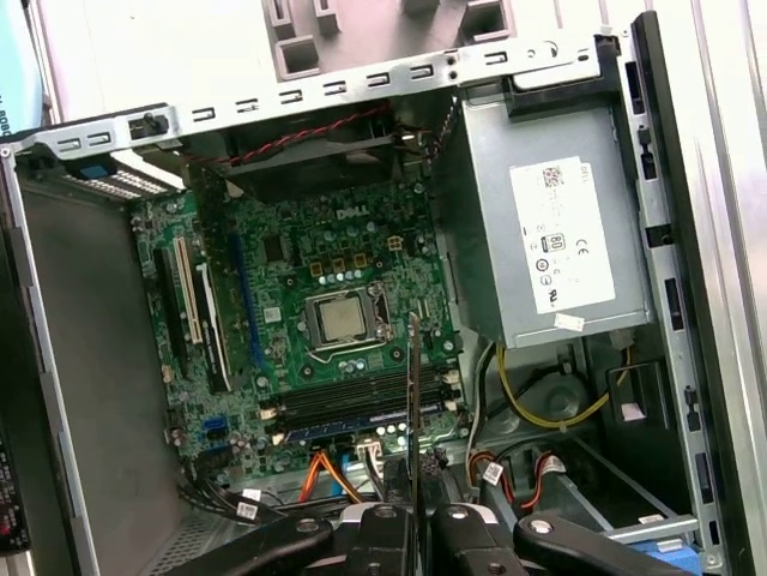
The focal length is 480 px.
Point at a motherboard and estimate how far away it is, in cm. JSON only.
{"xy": [283, 300], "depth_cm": 39.2}
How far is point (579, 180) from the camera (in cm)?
24.9
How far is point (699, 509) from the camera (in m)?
0.24
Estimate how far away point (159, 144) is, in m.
0.24
